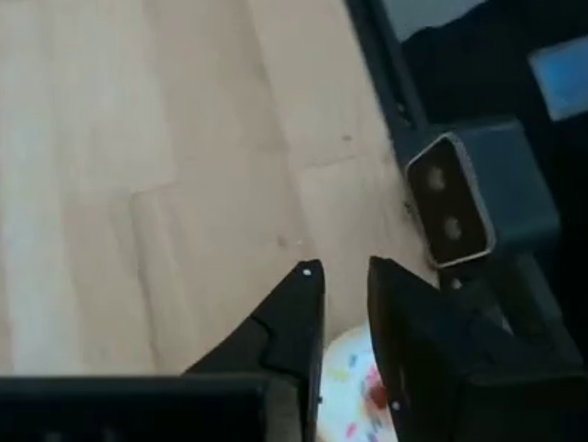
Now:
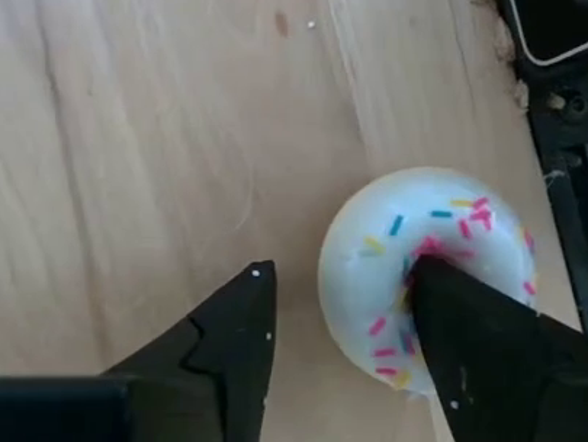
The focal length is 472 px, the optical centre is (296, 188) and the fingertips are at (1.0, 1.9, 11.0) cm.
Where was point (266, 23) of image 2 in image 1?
[272, 244]
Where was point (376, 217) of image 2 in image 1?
[339, 357]
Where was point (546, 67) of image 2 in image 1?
[443, 268]
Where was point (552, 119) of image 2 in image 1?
[455, 295]
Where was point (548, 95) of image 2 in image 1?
[452, 280]
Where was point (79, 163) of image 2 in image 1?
[157, 324]
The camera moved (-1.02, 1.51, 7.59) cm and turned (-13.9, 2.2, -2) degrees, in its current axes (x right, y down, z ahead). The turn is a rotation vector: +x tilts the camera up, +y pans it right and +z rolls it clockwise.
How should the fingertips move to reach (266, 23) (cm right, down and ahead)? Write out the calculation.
In image 1: (272, 244)
Lens distortion: small
With the camera's turn undone = (272, 244) rotated by (13.9, -2.2, 2) degrees = (254, 128)
Disparity in y = 128 - 23 = 105 px
Pixels from centre = 128 - 188 = -60 px
Depth = (focal length · move down - pixels from centre · move ahead) / disparity = (472 · 1.51 - (-60) · 7.59) / 105 = (712.72 - (-455.4)) / 105 = 1168.12 / 105 = 11.1 cm
Right of the camera = (x - centre x) · depth / focal length = (266 - 296) · 11.1 / 472 = -0.7 cm
Down from the camera = (y - centre y) · depth / focal length = (23 - 188) · 11.1 / 472 = -3.9 cm
Offset = (right, down, depth) - fingertips = (-0.7, -3.9, 11.1) - (1.0, 1.9, 11.0) = (-1.7, -5.8, 0.1) cm
Between the fingers? no
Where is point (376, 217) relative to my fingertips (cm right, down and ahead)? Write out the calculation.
In image 1: (339, 357)
Lens distortion: small
With the camera's turn undone = (339, 357) rotated by (13.9, -2.2, 2) degrees = (315, 237)
Disparity in x = 315 - 376 = -61 px
Pixels from centre = 315 - 296 = 19 px
Depth = (focal length · move right - pixels from centre · move ahead) / disparity = (472 · (-1.02) - 19 · 7.59) / (-61) = (-481.44 - 144.21) / (-61) = -625.65 / (-61) = 10.3 cm
Right of the camera = (x - centre x) · depth / focal length = (376 - 296) · 10.3 / 472 = 1.7 cm
Down from the camera = (y - centre y) · depth / focal length = (217 - 188) · 10.3 / 472 = 0.6 cm
Offset = (right, down, depth) - fingertips = (1.7, 0.6, 10.3) - (1.0, 1.9, 11.0) = (0.7, -1.3, -0.7) cm
Between the fingers? maybe
